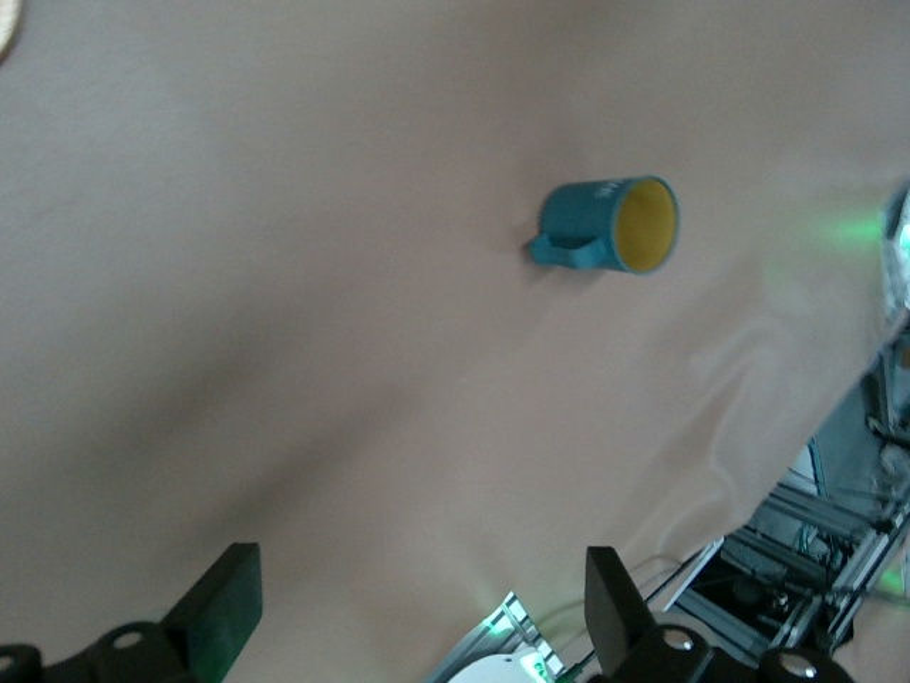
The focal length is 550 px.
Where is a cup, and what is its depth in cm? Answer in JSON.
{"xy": [607, 224], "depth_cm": 43.2}
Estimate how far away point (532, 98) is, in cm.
47.9
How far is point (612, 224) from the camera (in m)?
0.429
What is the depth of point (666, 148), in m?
0.579
